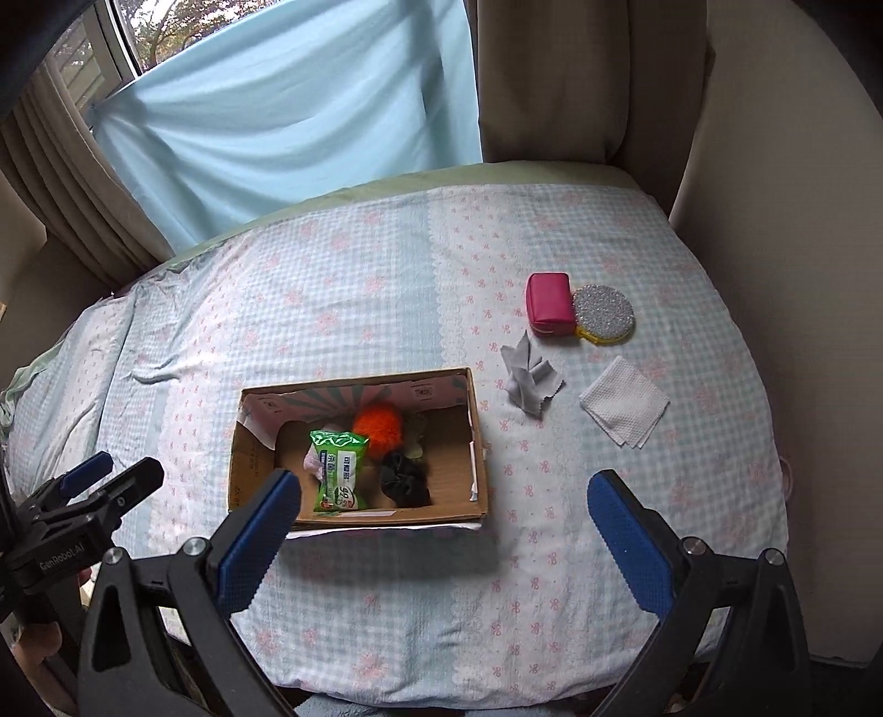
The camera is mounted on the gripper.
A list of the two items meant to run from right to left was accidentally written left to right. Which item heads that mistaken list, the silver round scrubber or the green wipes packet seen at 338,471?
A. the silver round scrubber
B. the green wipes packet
B
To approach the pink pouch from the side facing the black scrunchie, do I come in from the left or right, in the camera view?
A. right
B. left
B
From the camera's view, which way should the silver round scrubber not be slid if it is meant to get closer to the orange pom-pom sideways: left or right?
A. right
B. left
A
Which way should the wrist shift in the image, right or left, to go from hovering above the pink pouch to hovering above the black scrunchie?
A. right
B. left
B
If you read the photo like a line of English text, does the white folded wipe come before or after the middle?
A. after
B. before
A
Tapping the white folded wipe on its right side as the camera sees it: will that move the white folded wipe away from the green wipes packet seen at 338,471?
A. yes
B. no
B
